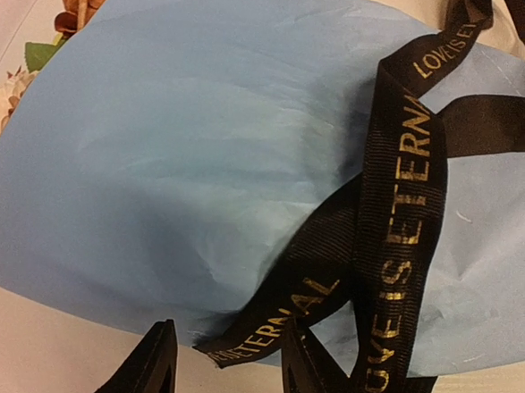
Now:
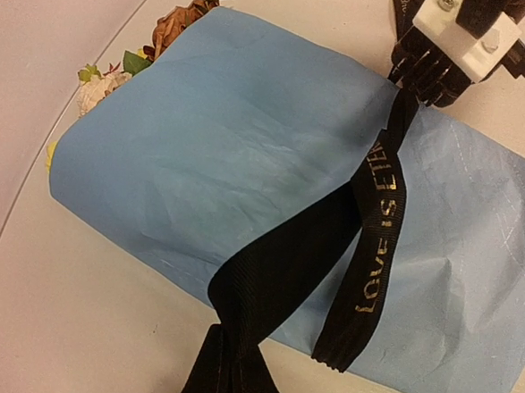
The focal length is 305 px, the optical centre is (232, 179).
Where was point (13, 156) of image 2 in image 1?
out of view
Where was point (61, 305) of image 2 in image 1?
[7, 385]
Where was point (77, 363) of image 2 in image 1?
out of view
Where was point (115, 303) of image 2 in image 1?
[62, 385]
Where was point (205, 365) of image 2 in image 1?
on the gripper
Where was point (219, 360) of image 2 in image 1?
on the gripper
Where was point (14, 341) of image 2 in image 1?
out of view
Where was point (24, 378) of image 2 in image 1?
out of view
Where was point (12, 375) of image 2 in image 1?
out of view
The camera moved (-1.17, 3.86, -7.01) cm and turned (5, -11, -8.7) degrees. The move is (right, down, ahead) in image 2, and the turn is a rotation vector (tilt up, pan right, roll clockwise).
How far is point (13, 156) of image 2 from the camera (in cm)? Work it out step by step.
Same point in image 1: out of view, so can't triangulate
Estimated depth ≈ 42.1 cm
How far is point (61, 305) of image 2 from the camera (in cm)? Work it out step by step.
Same point in image 1: (7, 385)
Lens distortion: too large to triangulate
Estimated depth ≈ 27.4 cm
